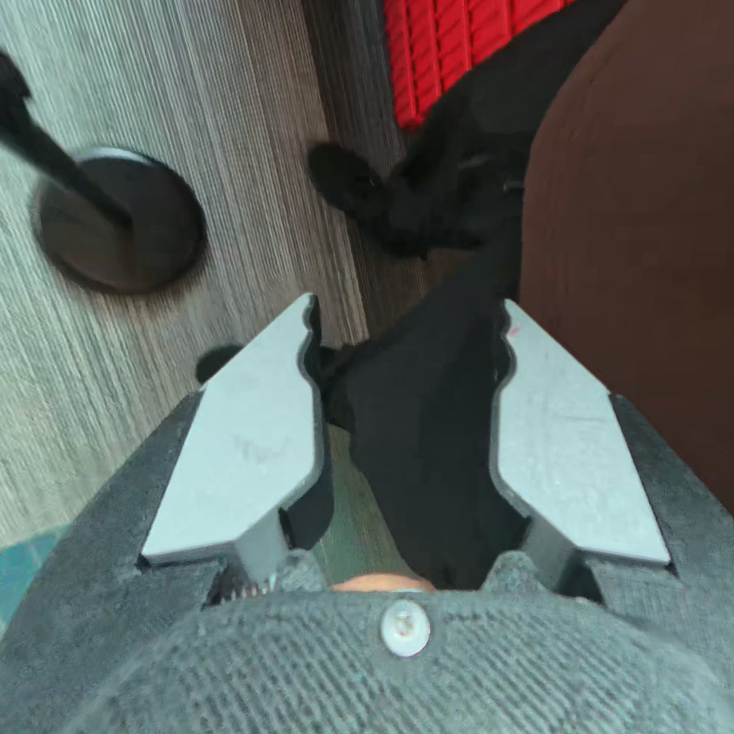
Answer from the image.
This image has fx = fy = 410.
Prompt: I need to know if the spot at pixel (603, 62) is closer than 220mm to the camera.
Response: Yep.

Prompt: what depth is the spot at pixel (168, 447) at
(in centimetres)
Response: 8.4cm.

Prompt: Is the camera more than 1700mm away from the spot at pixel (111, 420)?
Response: Nope.

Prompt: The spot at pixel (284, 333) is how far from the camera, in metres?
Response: 0.114m.

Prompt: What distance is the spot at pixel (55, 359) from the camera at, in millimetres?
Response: 752mm.

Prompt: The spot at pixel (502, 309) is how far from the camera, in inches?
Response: 4.6in.

